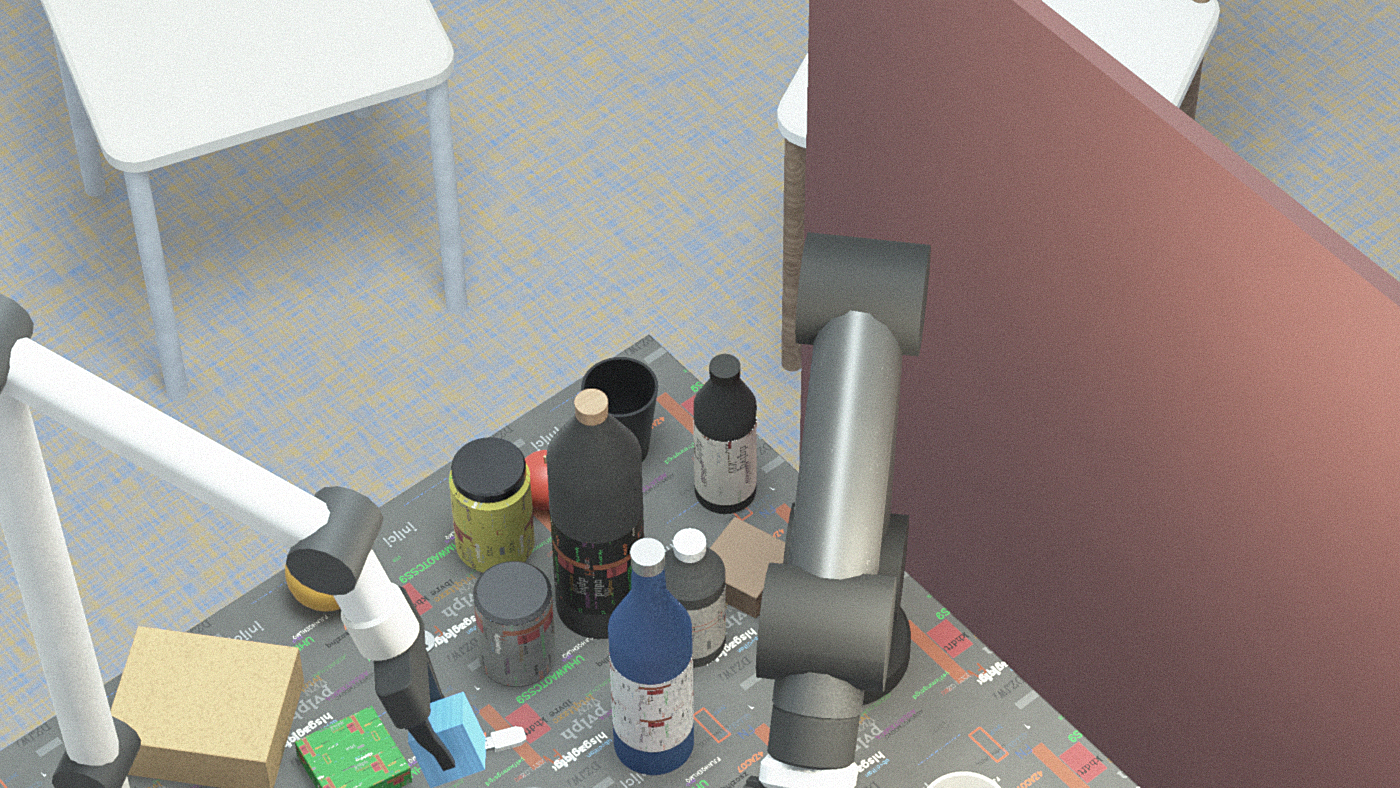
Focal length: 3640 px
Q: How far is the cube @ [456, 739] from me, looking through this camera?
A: That's 2.96 metres.
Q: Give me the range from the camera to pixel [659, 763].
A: Somewhere near 3.39 metres.
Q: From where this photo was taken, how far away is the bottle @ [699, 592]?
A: 3.39 metres.
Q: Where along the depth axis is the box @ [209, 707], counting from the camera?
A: 3.39 metres or so.
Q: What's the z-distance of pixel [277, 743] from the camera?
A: 3.39 metres from the camera.
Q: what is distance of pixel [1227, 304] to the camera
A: About 3.26 metres from the camera.
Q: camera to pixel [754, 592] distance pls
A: 3.49 metres or so.
